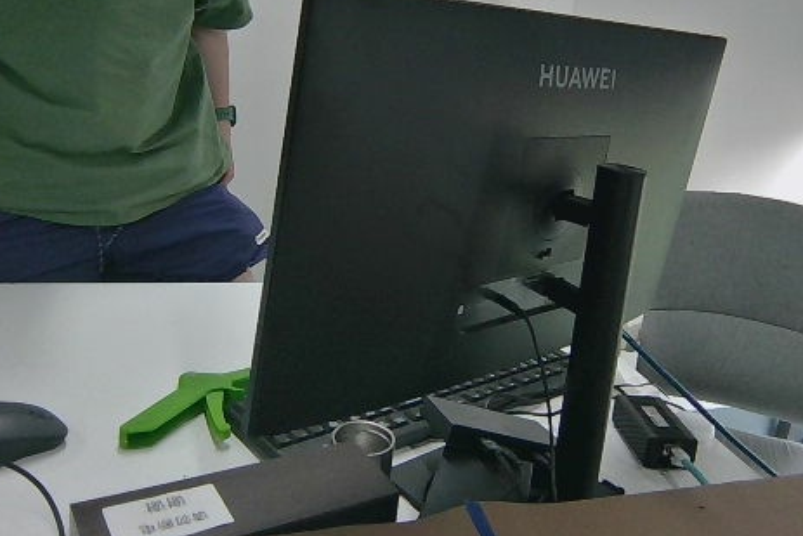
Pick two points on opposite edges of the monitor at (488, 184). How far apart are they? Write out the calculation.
Actual size ≈ 31.4 cm
Edges: (458, 382), (515, 8)
Size in the image = √((515 − 458)² + (382 − 8)²) = 378 px
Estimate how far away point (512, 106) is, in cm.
61.8
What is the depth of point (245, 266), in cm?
133.3
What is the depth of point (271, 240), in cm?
52.1
